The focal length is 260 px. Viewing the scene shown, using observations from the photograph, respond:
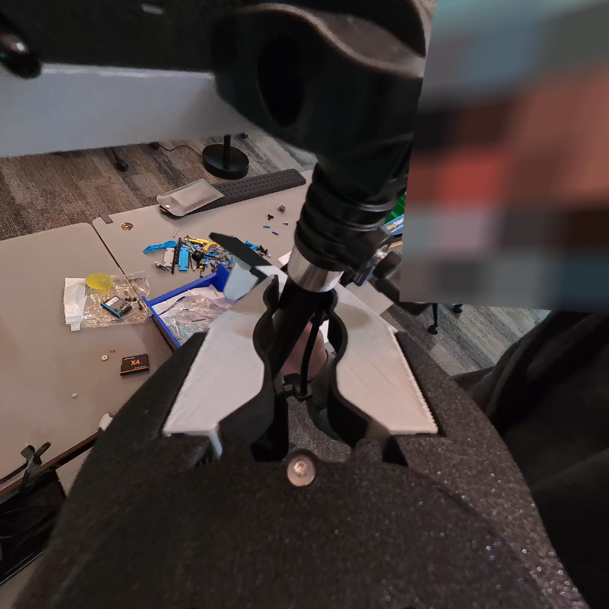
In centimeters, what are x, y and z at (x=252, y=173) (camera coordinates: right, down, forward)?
(-44.8, -113.4, 220.8)

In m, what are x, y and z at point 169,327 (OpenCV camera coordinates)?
(-0.313, 0.053, 0.591)

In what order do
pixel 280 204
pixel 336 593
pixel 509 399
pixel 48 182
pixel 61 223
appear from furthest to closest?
pixel 48 182 → pixel 61 223 → pixel 280 204 → pixel 509 399 → pixel 336 593

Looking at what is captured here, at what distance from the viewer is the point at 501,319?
220.8cm

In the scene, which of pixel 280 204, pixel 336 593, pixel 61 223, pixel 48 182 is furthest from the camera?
pixel 48 182

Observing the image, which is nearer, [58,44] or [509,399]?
[58,44]

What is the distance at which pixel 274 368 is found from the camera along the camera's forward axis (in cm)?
14.7

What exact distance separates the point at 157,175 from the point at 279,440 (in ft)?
7.350

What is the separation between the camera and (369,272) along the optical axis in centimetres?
93.0

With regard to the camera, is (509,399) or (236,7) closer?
(236,7)

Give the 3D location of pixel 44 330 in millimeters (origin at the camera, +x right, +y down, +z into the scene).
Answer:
(-602, 60, 592)

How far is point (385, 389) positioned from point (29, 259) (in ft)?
3.108

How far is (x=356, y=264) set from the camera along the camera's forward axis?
8.7 centimetres

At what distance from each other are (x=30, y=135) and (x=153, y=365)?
2.231 feet

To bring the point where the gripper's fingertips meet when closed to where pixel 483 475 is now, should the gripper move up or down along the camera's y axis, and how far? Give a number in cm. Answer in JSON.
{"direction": "down", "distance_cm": 5.1}

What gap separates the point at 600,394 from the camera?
18.7 cm

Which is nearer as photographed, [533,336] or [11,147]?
[11,147]

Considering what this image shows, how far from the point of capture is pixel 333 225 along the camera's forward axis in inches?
3.20

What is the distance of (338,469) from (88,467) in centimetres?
5.4

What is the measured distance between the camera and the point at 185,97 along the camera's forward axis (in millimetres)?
61

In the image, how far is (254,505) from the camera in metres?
0.047

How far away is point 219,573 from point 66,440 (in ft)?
2.294

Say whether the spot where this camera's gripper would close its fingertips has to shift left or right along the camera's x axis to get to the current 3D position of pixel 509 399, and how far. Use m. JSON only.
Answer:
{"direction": "right", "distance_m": 0.191}

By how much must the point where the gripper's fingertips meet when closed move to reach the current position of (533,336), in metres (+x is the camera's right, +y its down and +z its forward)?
(0.219, 0.045, 0.092)

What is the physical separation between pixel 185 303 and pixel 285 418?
526 mm

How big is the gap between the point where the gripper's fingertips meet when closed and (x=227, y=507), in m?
0.119

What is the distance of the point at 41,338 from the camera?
1.911 feet
